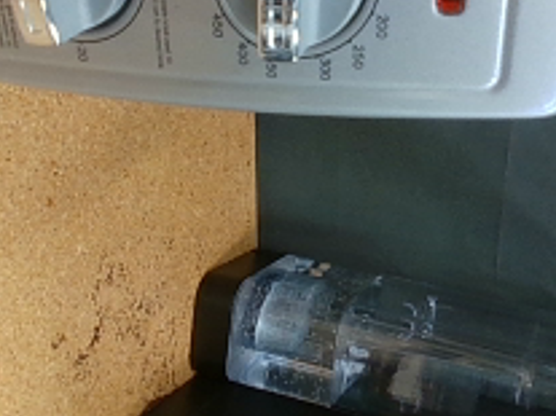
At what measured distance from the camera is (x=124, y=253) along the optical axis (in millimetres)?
494

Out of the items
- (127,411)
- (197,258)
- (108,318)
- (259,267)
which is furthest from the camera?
(259,267)

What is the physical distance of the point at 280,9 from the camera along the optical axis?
0.18 m

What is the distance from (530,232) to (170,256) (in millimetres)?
259

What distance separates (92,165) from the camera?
1.468 feet

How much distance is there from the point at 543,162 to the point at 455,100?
1.236 ft

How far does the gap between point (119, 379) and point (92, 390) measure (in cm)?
2.8

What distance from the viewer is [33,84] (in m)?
0.24

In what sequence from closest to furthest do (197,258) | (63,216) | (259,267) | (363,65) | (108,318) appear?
(363,65) < (63,216) < (108,318) < (197,258) < (259,267)

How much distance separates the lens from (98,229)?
46.3 cm

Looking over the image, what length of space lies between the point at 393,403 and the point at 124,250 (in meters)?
0.21

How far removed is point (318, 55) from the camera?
210 millimetres

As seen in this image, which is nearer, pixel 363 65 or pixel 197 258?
pixel 363 65

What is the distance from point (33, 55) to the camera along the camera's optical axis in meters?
0.23

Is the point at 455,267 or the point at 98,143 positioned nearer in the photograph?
the point at 98,143

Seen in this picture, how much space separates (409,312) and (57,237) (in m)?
0.28

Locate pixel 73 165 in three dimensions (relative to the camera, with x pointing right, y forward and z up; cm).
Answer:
(-10.6, 43.2, 2.3)

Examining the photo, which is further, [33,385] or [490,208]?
[490,208]

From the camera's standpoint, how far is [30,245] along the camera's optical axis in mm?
412

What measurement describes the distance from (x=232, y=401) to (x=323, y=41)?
414mm

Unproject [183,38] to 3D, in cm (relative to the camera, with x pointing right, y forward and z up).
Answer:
(-2.5, 21.7, 4.5)

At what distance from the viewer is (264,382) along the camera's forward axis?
0.60 meters

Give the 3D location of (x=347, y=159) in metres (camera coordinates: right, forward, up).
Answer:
(0.053, 0.626, 0.037)
